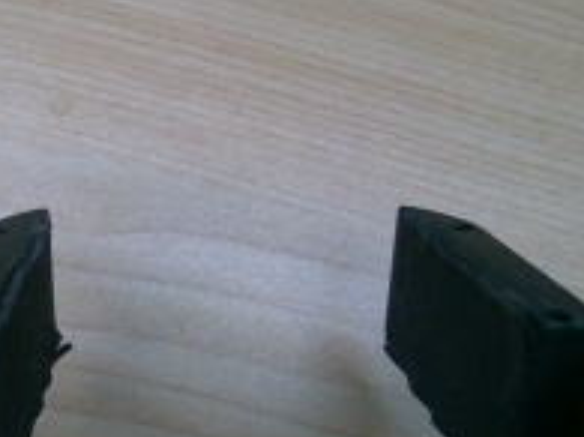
Less than 19 centimeters between the lens and the point at (x=22, y=240)?
yes
Less than 5 centimeters between the lens and the point at (x=567, y=297)?
no
Less than 4.2 centimeters between the lens and the point at (x=1, y=390)?
no
